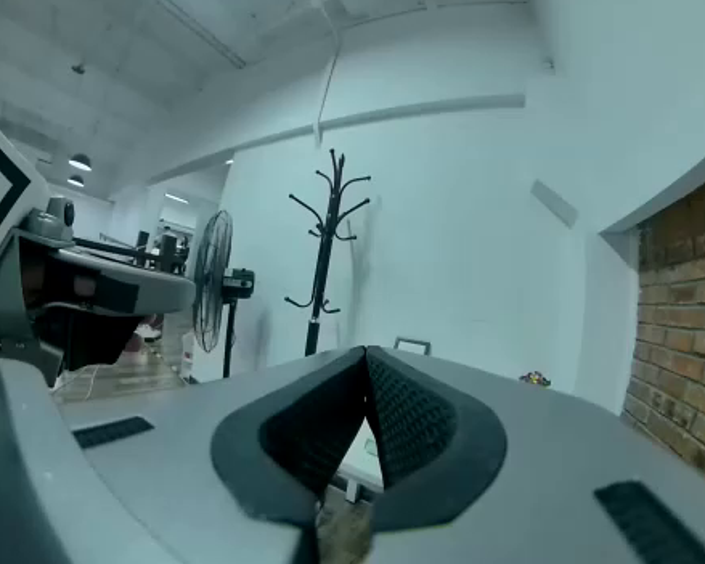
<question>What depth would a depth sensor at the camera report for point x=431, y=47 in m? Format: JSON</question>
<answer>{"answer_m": 1.02}</answer>
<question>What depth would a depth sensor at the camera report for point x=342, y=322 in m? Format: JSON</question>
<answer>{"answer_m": 1.26}</answer>
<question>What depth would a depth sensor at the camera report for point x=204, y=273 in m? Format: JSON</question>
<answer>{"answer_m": 1.25}</answer>
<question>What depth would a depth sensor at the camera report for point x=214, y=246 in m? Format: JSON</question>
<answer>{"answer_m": 1.24}</answer>
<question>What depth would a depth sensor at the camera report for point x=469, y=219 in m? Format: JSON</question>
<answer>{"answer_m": 0.98}</answer>
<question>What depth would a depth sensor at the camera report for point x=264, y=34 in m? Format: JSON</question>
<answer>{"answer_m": 1.62}</answer>
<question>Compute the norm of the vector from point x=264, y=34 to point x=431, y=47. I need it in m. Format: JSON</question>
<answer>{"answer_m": 1.88}</answer>
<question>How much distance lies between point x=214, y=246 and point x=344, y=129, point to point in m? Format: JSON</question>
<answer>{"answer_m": 1.07}</answer>
